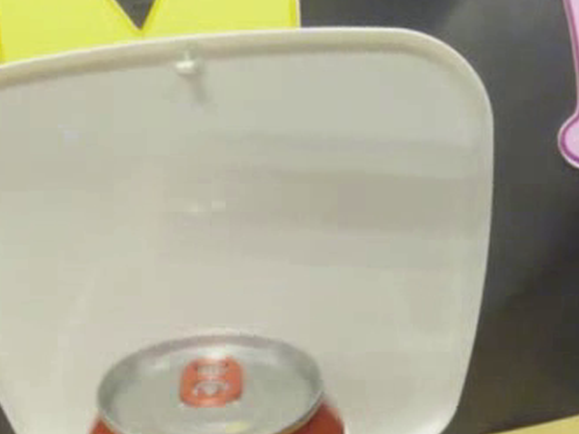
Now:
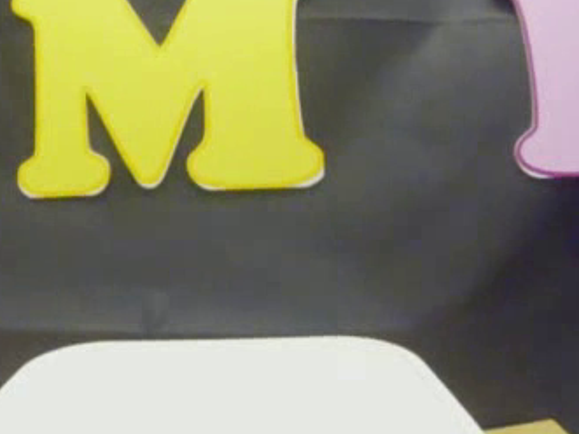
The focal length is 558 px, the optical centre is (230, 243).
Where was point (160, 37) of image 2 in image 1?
[139, 17]
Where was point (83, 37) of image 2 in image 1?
[48, 23]
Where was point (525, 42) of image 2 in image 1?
[567, 11]
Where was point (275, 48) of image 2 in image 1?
[277, 22]
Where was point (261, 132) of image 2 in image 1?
hidden
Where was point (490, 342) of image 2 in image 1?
[524, 343]
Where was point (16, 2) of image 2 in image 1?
out of view
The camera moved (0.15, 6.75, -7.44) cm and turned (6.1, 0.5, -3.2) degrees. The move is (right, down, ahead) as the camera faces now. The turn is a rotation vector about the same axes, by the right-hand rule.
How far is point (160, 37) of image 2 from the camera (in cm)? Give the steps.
Match in image 1: (139, 17)
Lens distortion: too large to triangulate
Depth ≈ 59.2 cm
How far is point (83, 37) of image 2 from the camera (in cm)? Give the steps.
Match in image 1: (48, 23)
Lens distortion: too large to triangulate
Depth ≈ 59.5 cm
